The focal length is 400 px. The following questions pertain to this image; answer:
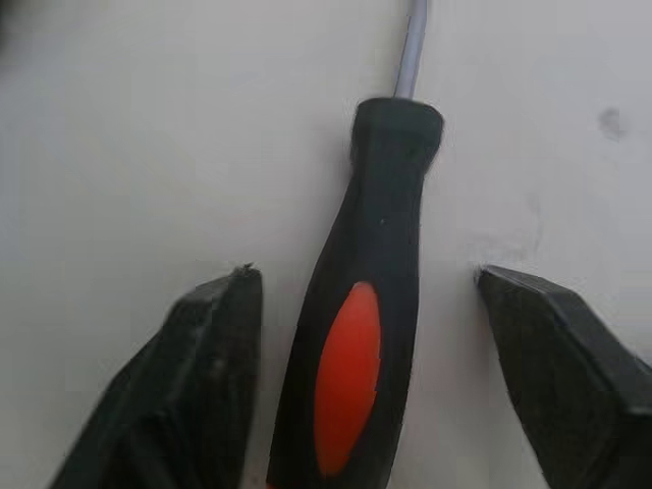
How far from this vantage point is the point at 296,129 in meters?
0.114

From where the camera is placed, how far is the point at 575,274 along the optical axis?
0.101 meters

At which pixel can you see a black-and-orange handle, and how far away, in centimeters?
(357,387), 7.3 centimeters

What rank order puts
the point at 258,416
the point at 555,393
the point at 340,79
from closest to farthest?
the point at 555,393
the point at 258,416
the point at 340,79

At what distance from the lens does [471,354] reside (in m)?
0.095

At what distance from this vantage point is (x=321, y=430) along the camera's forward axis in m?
0.073

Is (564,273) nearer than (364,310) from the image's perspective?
No

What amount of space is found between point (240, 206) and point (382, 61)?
60 mm

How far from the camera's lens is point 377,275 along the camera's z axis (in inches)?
3.21

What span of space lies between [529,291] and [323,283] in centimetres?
4.1

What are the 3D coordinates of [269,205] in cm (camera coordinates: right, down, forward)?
(-1.5, -1.0, 10.8)

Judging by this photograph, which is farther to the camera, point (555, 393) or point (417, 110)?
point (417, 110)

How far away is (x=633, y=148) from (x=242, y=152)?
11.1 cm

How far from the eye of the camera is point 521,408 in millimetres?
80

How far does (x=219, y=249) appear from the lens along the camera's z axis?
0.345 feet

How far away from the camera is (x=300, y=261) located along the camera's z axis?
0.339 ft

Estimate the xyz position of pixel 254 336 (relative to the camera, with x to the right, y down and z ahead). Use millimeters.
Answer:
(-16, 21, 92)

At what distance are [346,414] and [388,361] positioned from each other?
0.041ft
